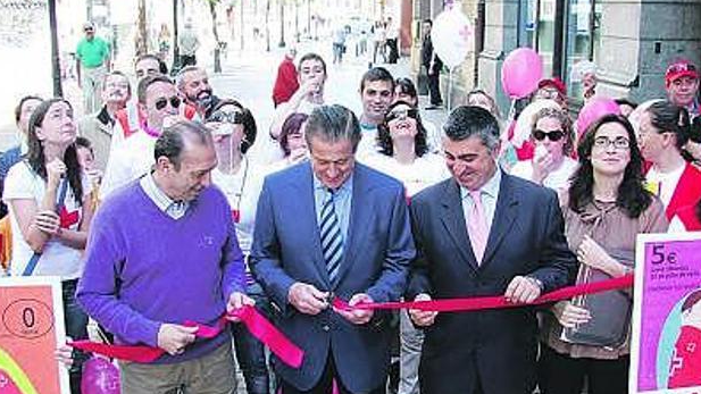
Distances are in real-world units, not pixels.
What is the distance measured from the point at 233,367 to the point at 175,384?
0.31 meters

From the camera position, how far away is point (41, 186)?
474 cm

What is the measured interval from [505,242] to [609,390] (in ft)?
3.18

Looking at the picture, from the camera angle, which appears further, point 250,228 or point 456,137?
point 250,228

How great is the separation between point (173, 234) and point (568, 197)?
1888 millimetres

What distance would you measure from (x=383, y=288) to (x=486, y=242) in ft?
1.65

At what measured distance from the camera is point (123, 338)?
3684mm

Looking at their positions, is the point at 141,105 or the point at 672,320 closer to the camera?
the point at 672,320

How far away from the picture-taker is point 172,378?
3859mm

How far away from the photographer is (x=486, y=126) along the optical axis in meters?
3.71

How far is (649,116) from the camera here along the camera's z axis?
4997 millimetres

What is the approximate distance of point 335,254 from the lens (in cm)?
389

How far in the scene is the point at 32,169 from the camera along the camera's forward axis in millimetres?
4797

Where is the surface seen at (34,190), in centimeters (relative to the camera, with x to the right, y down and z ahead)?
(-172, -4, 472)

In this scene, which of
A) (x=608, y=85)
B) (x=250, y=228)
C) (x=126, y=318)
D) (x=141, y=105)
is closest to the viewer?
(x=126, y=318)

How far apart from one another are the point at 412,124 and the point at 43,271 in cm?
243

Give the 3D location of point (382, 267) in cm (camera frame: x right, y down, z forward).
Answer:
(14, 32, 391)

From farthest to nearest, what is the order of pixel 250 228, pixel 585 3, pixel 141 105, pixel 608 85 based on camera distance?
1. pixel 585 3
2. pixel 608 85
3. pixel 141 105
4. pixel 250 228

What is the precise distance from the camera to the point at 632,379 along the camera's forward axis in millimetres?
3804

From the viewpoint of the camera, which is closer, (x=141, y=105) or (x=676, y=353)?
(x=676, y=353)

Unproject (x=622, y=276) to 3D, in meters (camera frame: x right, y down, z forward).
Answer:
(1.23, 0.36, 3.89)

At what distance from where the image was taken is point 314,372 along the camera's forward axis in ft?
13.0

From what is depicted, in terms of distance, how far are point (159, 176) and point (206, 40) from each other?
185 ft
